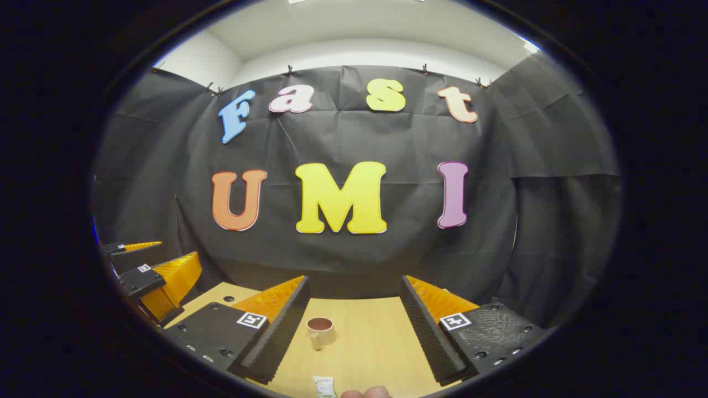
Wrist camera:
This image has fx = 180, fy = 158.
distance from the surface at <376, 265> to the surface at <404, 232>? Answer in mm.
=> 170
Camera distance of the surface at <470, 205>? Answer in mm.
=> 613
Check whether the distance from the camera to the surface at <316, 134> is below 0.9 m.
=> yep
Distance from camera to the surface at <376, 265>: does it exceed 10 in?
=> yep
